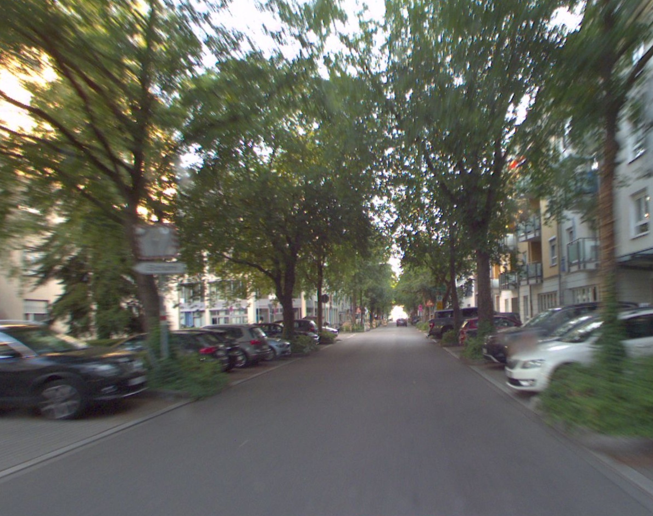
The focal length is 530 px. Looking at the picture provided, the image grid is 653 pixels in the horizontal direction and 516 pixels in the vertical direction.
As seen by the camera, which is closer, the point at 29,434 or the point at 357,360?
the point at 29,434

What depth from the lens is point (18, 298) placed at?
29452 mm

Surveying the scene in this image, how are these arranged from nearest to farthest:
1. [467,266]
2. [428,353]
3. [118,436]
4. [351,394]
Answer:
[118,436], [351,394], [428,353], [467,266]

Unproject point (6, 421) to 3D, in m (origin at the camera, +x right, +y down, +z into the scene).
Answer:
(-5.23, 2.73, 9.36)

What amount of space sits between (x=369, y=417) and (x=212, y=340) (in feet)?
26.8

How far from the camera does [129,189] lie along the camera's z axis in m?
12.0

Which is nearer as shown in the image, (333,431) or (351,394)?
(333,431)

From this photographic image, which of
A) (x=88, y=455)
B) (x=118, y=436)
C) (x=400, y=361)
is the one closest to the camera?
(x=88, y=455)

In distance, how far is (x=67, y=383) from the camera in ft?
31.3

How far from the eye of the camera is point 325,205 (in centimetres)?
2078

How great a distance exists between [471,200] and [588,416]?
1235cm

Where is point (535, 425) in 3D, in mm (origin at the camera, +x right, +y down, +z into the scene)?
(2931, 2298, 6933)

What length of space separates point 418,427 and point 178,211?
1212 cm

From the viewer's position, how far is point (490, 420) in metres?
7.38

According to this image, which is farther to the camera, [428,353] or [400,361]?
[428,353]

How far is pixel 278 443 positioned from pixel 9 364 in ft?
18.7

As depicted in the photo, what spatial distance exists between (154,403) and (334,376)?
5.14m

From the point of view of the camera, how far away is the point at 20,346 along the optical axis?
387 inches

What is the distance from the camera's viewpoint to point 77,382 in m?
9.57

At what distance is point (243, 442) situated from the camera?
6.83m

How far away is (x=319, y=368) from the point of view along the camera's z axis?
57.5 ft

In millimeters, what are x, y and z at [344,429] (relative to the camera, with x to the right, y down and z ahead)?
(277, 2343, 7195)

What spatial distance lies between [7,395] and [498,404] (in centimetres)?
838
